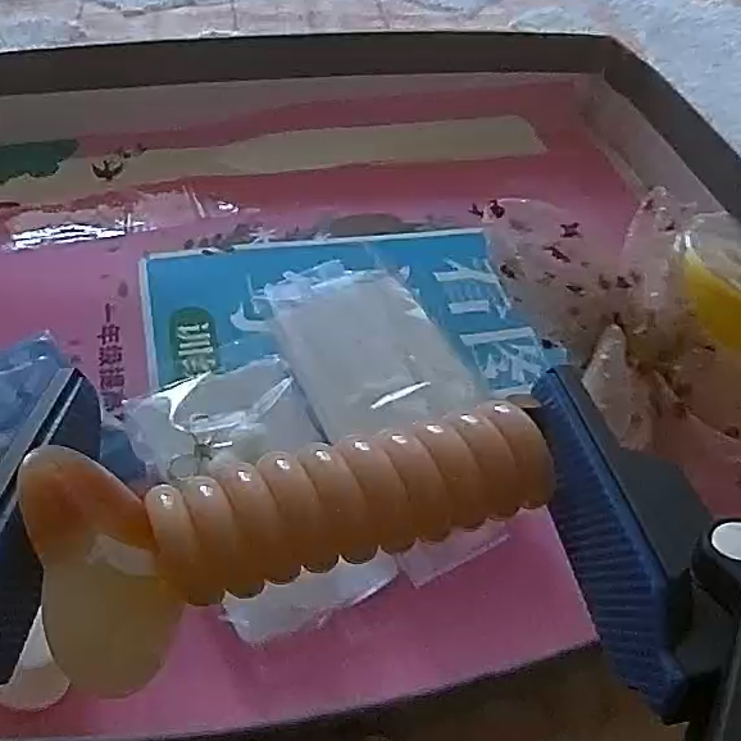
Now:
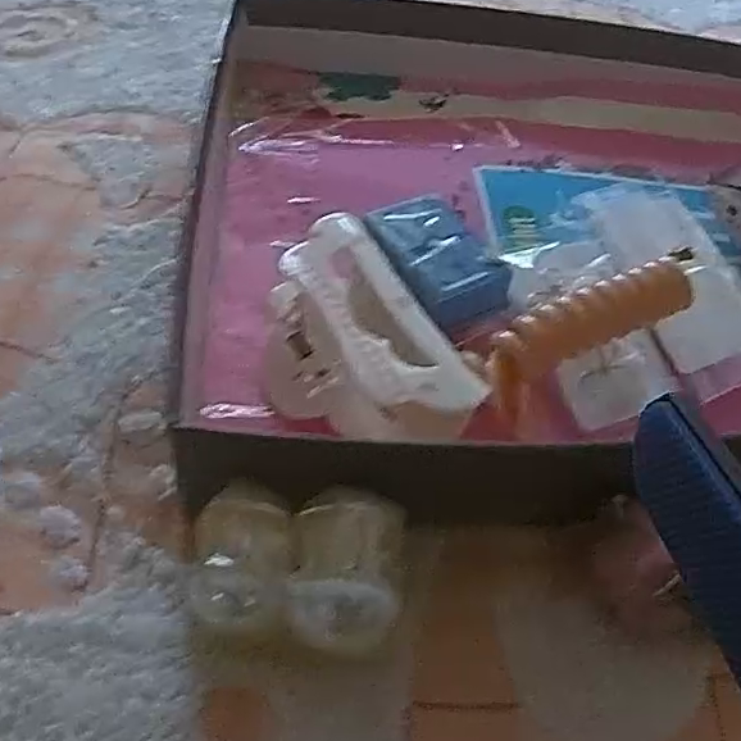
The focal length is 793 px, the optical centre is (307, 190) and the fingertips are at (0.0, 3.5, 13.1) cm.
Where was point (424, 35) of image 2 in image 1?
[105, 85]
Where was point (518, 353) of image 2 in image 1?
[122, 570]
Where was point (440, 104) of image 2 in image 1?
[117, 170]
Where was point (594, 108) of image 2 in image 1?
[323, 141]
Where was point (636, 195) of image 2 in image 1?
[347, 275]
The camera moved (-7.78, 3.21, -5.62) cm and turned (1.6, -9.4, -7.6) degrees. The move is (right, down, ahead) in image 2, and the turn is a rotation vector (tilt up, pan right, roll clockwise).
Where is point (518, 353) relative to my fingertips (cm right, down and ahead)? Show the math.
Match in image 1: (122, 570)
Lens distortion: too large to triangulate
Depth by eye ≈ 20.2 cm
Right of the camera ≈ 5.6 cm
Down from the camera ≈ 4.3 cm
From the fingertips = (right, down, depth) - fingertips = (5.6, 4.3, 20.2) - (0.0, 3.5, 13.1) = (5.6, 0.8, 7.1) cm
Would closing now pinch that exact spot? no
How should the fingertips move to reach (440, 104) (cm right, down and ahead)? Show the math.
Match in image 1: (117, 170)
Lens distortion: small
Without the rotation = (117, 170) rotated by (-1.6, 9.4, 7.6) degrees = (253, 177)
Disparity in x = 253 - 440 = -187 px
Pixels from centre = 253 - 307 = -54 px
Depth = (focal length × move right - pixels from centre × move ahead) / disparity = (793 × (-7.78) - (-54) × (-5.62)) / (-187) = (-6169.54 - 303.48) / (-187) = -6473.02 / (-187) = 34.6 cm
Right of the camera = (x - centre x) × depth / focal length = (440 - 307) × 34.6 / 793 = 5.8 cm
Down from the camera = (y - centre y) × depth / focal length = (104 - 190) × 34.6 / 793 = -3.8 cm
From the fingertips = (right, down, depth) - fingertips = (5.8, -3.8, 34.6) - (0.0, 3.5, 13.1) = (5.8, -7.3, 21.5) cm
Would closing now pinch that exact spot? no
